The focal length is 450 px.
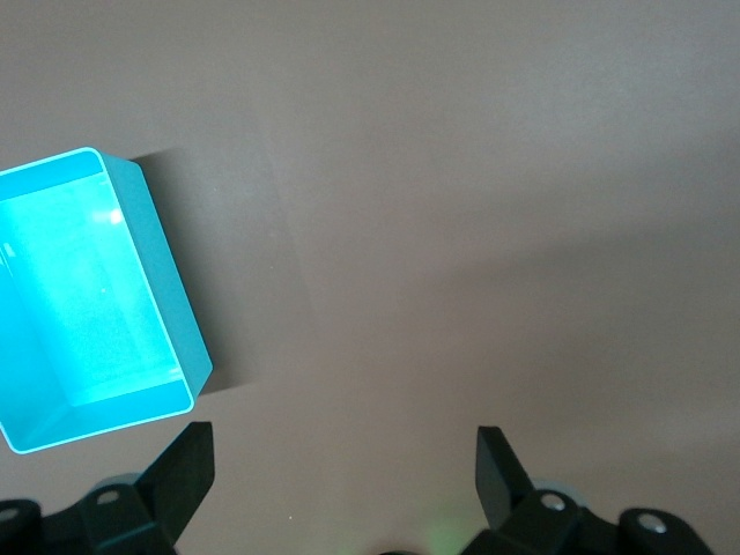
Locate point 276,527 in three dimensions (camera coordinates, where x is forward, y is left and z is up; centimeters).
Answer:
(69.1, 15.0, -38.1)

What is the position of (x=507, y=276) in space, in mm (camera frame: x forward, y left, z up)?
(614, -183, 8)

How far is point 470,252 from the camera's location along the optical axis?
607mm

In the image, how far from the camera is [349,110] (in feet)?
1.864

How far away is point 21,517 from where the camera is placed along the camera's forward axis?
0.099m

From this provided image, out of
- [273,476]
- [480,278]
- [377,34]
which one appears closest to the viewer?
[377,34]

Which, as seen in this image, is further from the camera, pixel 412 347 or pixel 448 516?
pixel 448 516

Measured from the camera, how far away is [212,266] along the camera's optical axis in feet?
1.994

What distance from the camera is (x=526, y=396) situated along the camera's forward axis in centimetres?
65.0

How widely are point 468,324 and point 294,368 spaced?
25.4 cm

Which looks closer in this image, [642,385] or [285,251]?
[285,251]

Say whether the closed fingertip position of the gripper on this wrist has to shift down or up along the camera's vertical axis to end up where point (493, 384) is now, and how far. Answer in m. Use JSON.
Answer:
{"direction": "down", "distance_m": 0.085}

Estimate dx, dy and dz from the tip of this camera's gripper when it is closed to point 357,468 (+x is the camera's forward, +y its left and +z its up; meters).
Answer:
(0.507, 0.013, -0.218)

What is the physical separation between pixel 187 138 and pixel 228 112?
0.205 ft

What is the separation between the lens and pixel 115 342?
0.628 metres

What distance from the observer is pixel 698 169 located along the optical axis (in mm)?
587

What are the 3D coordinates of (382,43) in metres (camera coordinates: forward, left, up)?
(0.553, -0.011, 0.297)

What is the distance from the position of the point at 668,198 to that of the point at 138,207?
684 millimetres

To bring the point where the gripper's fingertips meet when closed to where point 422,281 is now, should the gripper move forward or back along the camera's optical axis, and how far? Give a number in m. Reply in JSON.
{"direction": "forward", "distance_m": 0.450}

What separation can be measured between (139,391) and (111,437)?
93 mm

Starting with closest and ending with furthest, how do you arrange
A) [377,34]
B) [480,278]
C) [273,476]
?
[377,34]
[480,278]
[273,476]

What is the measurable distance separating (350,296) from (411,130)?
0.233m

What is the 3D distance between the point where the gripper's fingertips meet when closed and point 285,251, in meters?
0.465

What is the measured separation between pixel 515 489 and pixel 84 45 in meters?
0.681

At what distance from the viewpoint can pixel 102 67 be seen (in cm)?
55.5

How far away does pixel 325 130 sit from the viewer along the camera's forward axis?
0.573 meters

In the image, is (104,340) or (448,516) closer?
(104,340)
